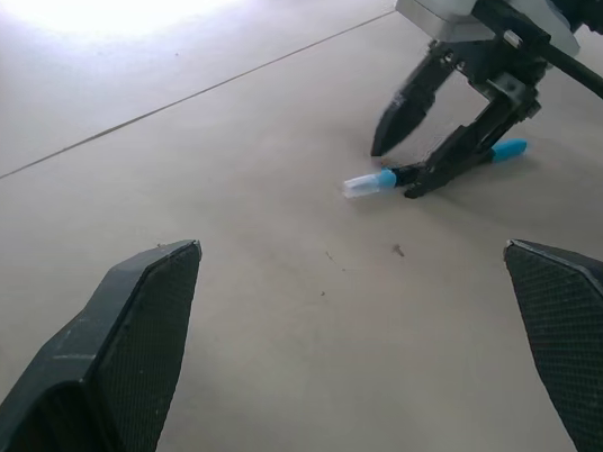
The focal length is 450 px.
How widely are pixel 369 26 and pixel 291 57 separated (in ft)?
0.39

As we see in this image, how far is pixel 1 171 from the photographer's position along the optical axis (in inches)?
11.23

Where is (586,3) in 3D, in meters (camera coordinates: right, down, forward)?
(0.152, -0.118, 0.233)

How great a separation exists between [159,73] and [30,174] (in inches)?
5.94

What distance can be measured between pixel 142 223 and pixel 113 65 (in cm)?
21.0

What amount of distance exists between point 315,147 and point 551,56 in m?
0.16

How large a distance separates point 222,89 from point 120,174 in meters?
0.13

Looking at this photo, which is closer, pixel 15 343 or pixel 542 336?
pixel 542 336

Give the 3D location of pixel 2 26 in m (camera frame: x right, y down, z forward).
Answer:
(-0.294, -0.197, 0.446)

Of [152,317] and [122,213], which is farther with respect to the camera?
[122,213]

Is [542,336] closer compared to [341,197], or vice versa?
[542,336]

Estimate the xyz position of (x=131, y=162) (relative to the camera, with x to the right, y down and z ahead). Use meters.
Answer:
(-0.111, -0.042, 0.296)

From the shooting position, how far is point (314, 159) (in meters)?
0.30

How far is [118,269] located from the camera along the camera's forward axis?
76 mm

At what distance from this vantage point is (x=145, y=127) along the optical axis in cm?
32.7

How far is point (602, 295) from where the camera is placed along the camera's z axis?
0.07m

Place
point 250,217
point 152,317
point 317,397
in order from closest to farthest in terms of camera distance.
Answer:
point 152,317
point 317,397
point 250,217

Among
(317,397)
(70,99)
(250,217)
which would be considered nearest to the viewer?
(317,397)

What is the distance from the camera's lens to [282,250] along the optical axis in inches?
9.54

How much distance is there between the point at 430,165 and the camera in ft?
0.88

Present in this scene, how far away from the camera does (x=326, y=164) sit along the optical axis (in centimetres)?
29.8

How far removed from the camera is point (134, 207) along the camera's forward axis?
265mm

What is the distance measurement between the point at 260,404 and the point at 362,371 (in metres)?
0.05
